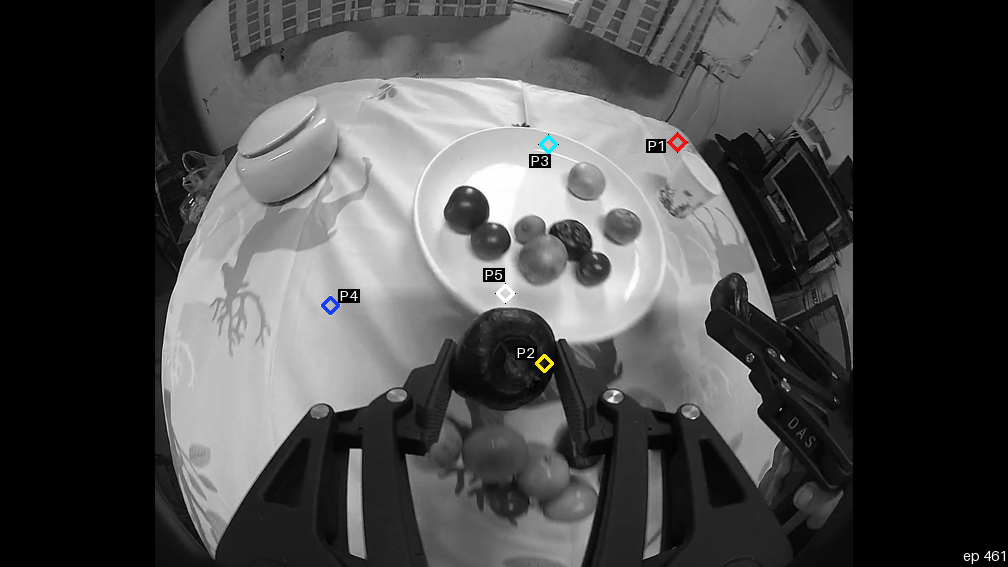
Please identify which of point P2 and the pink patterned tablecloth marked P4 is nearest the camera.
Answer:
From the camera's viewpoint, the closer of point P2 and the pink patterned tablecloth marked P4 is point P2.
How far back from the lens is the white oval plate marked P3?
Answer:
The camera is separated from the white oval plate marked P3 by 297 millimeters.
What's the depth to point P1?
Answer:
The camera sees point P1 at a depth of 418 millimeters.
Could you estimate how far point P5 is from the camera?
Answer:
The camera sees point P5 at a depth of 221 millimeters.
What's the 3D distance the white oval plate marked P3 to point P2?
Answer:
The real-world distance between the white oval plate marked P3 and point P2 is approximately 277 millimeters.
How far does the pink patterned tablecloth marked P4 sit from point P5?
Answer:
As the crow flies, point P5 to the pink patterned tablecloth marked P4 is 151 millimeters.
